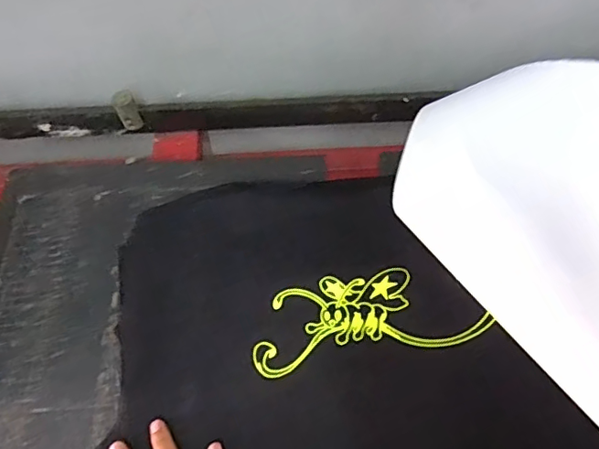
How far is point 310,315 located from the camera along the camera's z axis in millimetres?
579

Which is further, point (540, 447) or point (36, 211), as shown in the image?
point (36, 211)

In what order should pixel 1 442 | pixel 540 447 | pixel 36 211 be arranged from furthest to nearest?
pixel 36 211 → pixel 1 442 → pixel 540 447

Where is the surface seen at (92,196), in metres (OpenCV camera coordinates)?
(-0.259, -0.038, 0.703)

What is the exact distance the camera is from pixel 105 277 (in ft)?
2.095

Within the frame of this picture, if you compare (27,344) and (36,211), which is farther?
(36,211)

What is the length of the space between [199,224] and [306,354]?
8.06 inches

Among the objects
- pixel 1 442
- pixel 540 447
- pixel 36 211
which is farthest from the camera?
pixel 36 211

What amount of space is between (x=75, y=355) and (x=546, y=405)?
0.502 metres

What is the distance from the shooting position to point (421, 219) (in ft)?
1.929

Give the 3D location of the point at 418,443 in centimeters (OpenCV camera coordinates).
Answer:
(12.6, 22.8, 54.3)

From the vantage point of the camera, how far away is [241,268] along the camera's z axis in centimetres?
61.4

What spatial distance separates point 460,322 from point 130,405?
35.2 centimetres

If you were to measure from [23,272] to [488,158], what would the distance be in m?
0.557

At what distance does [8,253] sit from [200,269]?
23.6 centimetres

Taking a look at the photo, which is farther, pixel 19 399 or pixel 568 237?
pixel 19 399

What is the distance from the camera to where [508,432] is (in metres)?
0.523

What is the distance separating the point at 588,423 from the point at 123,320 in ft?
1.645

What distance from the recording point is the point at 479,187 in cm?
55.2

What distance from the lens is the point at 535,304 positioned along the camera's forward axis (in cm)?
52.3

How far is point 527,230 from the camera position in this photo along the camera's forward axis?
0.529 m

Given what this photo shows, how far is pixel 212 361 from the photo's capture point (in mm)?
569

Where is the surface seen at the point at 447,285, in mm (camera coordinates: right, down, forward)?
(168, 68, 569)
